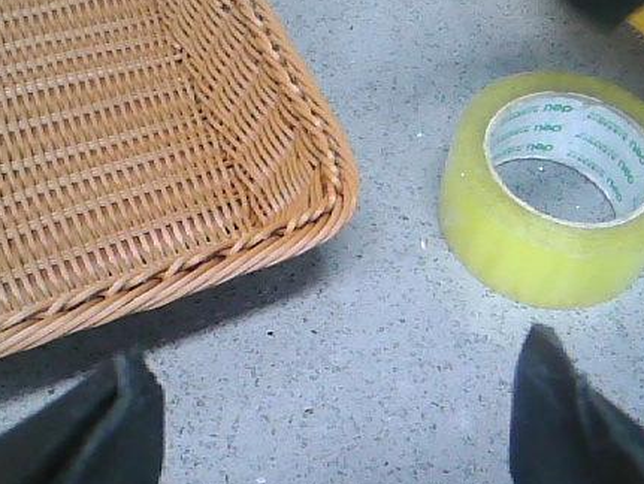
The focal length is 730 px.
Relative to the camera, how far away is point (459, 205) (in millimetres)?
337

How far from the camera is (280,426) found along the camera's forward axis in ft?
1.019

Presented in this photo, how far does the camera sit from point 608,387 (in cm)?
32.4

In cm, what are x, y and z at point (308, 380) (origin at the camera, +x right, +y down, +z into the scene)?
(-0.6, 6.1, 32.3)

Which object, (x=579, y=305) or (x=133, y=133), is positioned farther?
(x=133, y=133)

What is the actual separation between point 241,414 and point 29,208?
0.142 meters

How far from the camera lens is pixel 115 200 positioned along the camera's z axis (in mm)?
355

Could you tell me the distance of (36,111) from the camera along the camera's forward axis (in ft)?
1.262

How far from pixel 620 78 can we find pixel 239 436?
0.304 m

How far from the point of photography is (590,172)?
0.387 meters

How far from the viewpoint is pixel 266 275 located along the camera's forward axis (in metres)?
0.350

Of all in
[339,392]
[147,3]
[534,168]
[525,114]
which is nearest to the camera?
[339,392]

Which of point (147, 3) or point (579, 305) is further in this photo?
point (147, 3)

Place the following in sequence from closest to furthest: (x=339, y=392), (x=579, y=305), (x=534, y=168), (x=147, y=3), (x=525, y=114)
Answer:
(x=339, y=392) < (x=579, y=305) < (x=525, y=114) < (x=534, y=168) < (x=147, y=3)

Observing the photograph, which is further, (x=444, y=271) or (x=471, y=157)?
(x=444, y=271)

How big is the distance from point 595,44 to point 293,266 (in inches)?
9.63

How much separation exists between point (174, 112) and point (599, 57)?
0.839ft

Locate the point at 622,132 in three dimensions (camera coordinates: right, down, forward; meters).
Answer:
(0.147, -0.054, 0.354)

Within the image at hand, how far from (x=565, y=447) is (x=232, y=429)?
232 millimetres

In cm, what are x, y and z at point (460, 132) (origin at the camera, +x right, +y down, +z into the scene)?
(6.5, -5.2, 34.3)

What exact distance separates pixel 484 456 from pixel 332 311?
9.3 centimetres

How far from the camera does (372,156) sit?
39.5 cm

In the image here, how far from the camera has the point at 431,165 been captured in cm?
39.4
